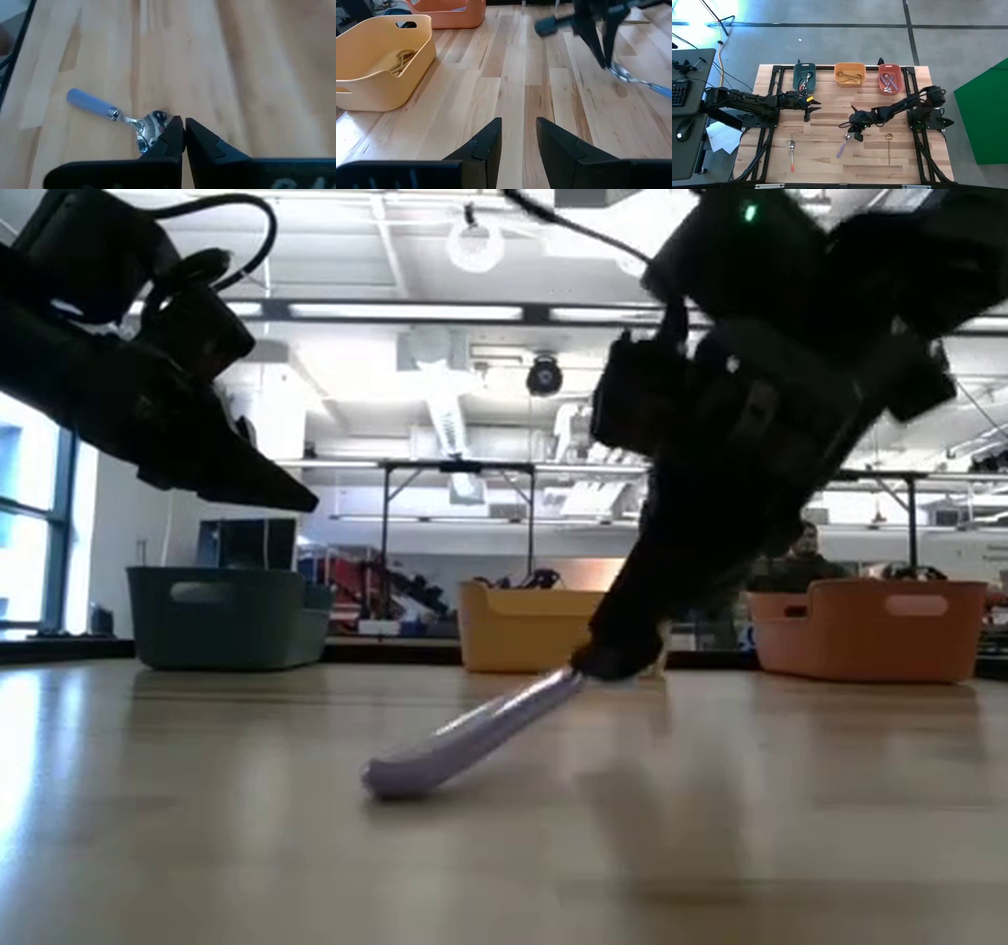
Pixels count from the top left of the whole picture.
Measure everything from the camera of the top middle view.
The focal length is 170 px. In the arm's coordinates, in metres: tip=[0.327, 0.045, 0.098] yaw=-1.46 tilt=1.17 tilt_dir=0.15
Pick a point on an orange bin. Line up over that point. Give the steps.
Orange bin: at (380, 62)
Spot straight below the gripper: (522, 186)
Gap right in the picture ≈ -0.288 m
Gap up in the picture ≈ 0.247 m
Picture right, in the arm's axes = (cos(yaw), sin(yaw)) = (cos(-1.46), sin(-1.46)) = (0.111, -0.994)
Picture up, in the arm's axes = (-sin(yaw), cos(yaw)) = (0.994, 0.111)
Move = gap right * picture right + gap up * picture up = -0.288 * (0.111, -0.994) + 0.247 * (0.994, 0.111) = (0.214, 0.314) m
Target = tip + move = (0.327, 0.045) + (0.214, 0.314) = (0.541, 0.359) m
Length of the move = sqrt(0.214^2 + 0.314^2) = 0.380 m
Already lined up (within 0.02 m)? 0.380 >= 0.02, so no
